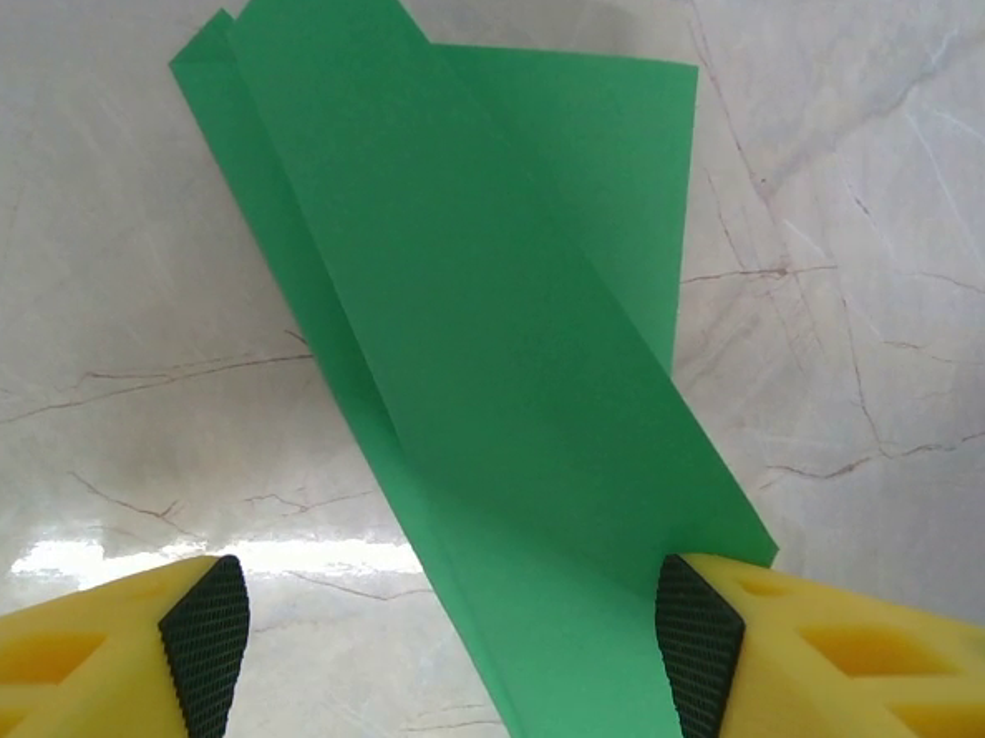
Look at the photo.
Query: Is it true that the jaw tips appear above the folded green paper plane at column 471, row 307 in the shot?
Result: No.
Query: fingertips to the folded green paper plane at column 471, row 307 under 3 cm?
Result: No.
